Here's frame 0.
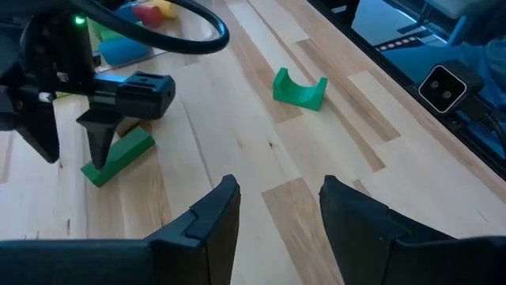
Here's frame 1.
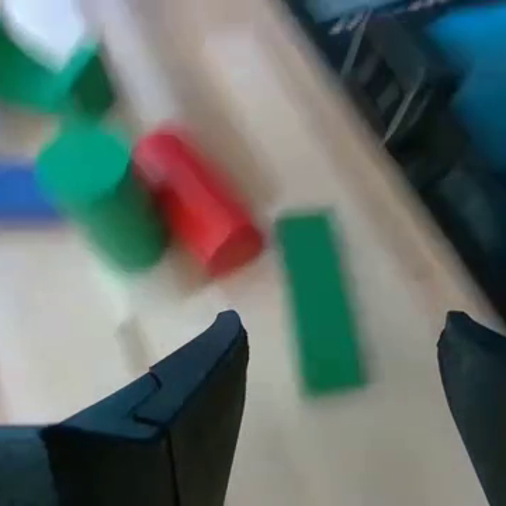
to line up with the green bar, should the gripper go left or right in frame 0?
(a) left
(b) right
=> a
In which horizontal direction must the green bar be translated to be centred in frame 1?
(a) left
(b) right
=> a
